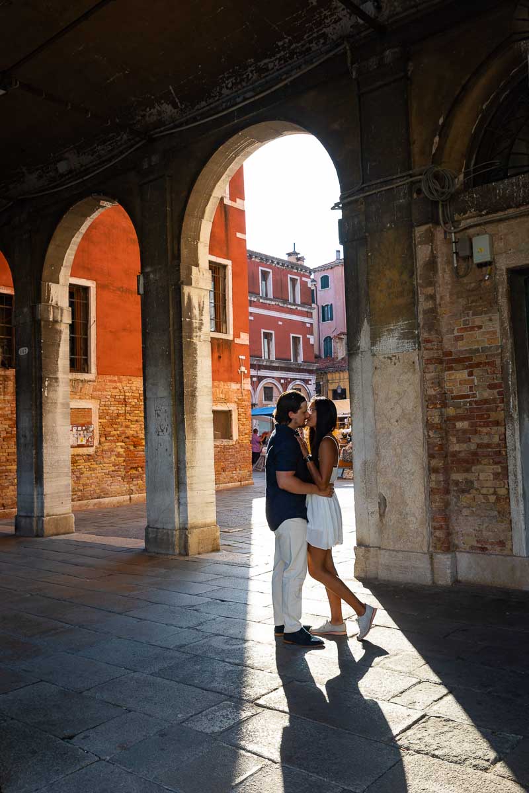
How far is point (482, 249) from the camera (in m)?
5.93
